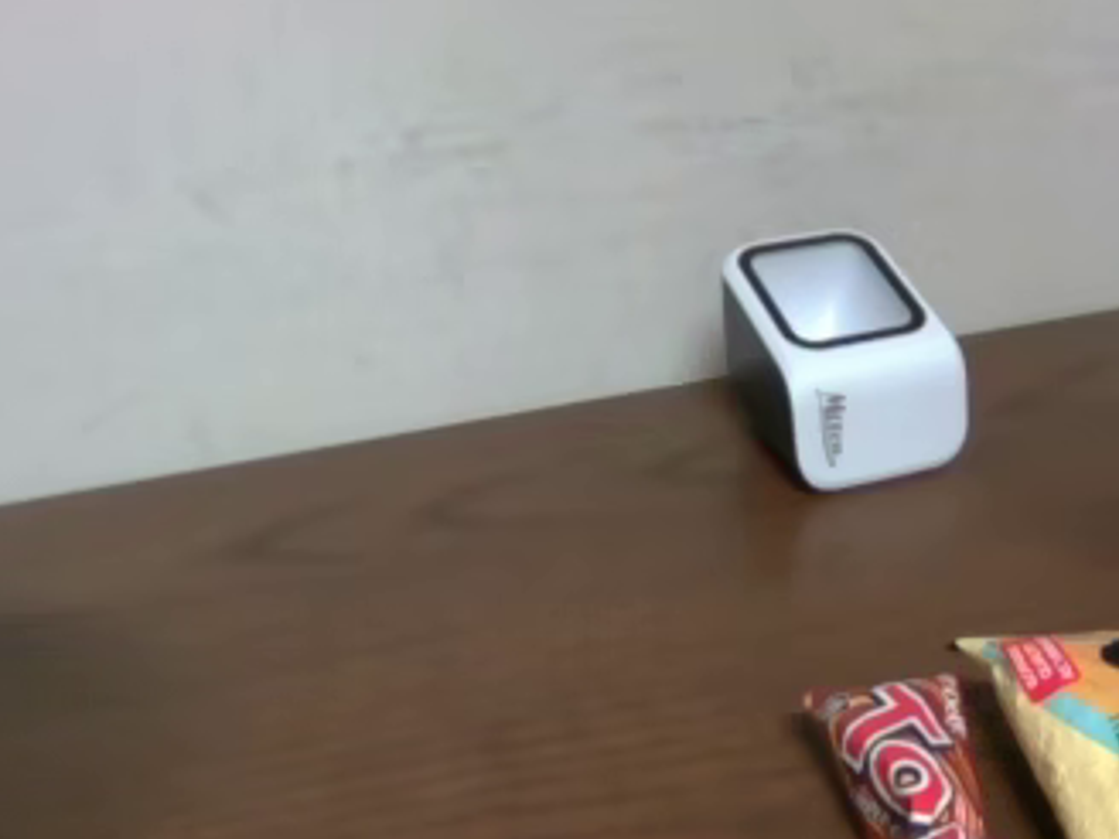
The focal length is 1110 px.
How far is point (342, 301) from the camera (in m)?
0.575
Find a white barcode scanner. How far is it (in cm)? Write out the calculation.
Pixel: (844, 356)
Edges: (735, 380), (948, 334)
Span in pixels = sqrt((948 - 735)**2 + (380 - 334)**2) = 218 px
Real span ~ 10.7 cm
Depth = focal length * real span / span in pixels = 1110 * 10.7 / 218 = 54.5 cm
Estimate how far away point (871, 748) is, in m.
0.317
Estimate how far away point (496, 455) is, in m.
0.584
